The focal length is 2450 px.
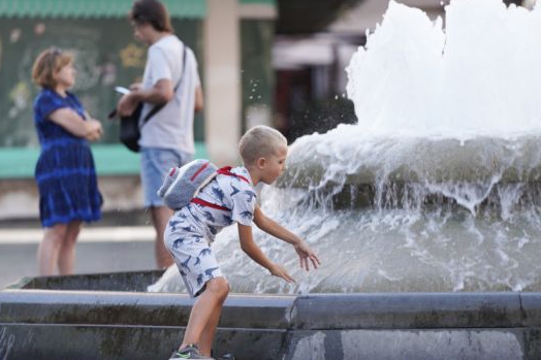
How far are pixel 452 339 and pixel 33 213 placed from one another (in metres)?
21.4

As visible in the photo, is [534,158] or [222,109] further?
[222,109]

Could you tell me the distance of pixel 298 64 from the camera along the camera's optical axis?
3654 cm

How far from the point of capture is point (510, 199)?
437 inches

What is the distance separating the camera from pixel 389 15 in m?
12.6

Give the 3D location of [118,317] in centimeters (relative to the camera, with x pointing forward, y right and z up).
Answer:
(1019, -63, -57)

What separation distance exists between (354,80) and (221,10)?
18.8 meters

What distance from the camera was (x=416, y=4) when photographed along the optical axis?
35952 mm

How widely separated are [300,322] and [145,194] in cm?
511

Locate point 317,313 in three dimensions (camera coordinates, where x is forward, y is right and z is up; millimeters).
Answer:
(9759, 187, -530)

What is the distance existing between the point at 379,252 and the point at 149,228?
60.8ft

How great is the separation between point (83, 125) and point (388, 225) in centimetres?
377

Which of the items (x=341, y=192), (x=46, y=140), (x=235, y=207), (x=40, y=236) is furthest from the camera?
(x=40, y=236)

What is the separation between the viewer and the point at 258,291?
10935 mm

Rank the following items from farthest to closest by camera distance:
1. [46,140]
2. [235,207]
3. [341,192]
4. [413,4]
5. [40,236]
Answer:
[413,4] → [40,236] → [46,140] → [341,192] → [235,207]

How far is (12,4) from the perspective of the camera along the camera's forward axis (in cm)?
3041

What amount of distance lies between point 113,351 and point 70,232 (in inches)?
178

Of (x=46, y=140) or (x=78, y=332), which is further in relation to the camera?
(x=46, y=140)

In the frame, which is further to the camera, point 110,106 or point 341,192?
point 110,106

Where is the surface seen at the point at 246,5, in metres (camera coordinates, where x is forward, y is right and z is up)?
(31.88, -0.32, 2.27)

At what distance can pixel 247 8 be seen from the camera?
3188cm

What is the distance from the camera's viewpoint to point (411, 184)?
11.1 metres

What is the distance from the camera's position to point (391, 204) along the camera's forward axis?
11308mm
